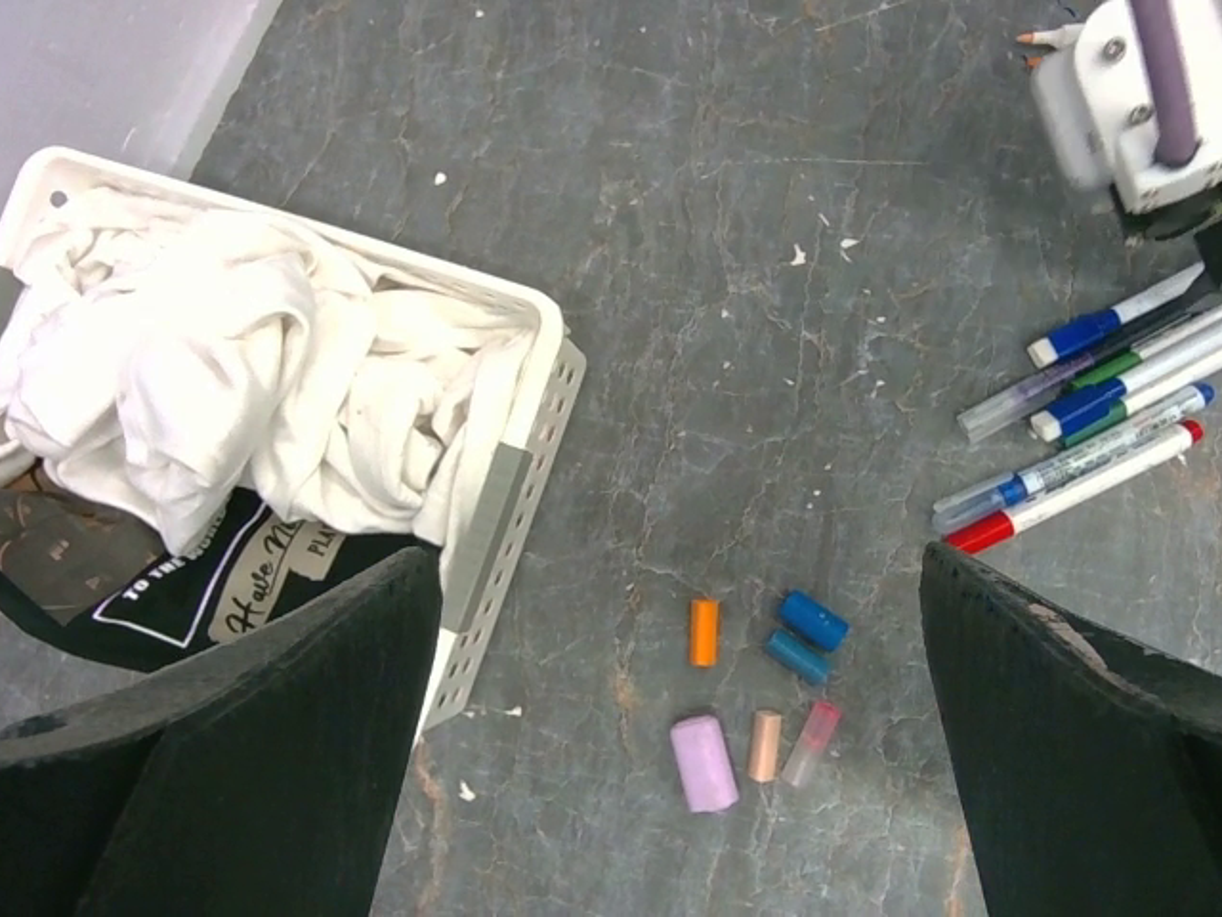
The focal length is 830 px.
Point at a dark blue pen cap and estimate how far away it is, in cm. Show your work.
Position in the image: (823, 629)
Edge pixels: (783, 603), (841, 640)
Size in the image = sqrt((841 - 783)**2 + (640 - 603)**2) = 69 px
True size ~ 3.1 cm
Depth = focal length * true size / size in the image = 830 * 3.1 / 69 = 37.3 cm
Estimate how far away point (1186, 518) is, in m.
0.368
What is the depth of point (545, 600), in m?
0.415
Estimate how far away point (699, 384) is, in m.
0.414
